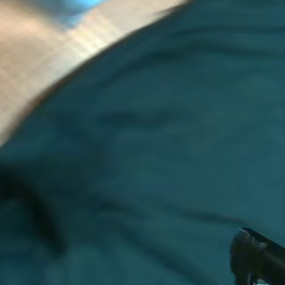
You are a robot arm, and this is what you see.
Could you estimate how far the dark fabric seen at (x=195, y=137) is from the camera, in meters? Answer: 0.226 meters.
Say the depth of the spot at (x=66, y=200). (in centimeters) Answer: 19.7 centimeters.
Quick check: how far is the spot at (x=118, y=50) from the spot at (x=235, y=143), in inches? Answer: 4.7 inches.
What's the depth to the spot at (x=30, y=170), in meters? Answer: 0.186 meters.
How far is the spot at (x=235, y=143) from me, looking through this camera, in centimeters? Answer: 23.9 centimeters.
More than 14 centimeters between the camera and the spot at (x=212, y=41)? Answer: Yes.
